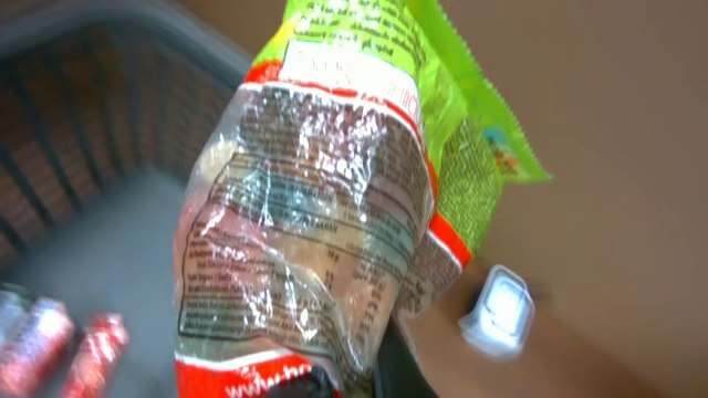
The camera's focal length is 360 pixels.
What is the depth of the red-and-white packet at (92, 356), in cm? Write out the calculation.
True span ≈ 4.3 cm
Endpoints: (78, 350), (114, 367)
Span in the image = √((114 − 78)² + (367 − 350)²) = 40 px
Depth = focal length × true span / span in the image = 360 × 4.3 / 40 = 38.7 cm
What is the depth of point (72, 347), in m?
0.392
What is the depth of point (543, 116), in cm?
48.2
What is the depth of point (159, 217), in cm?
50.1
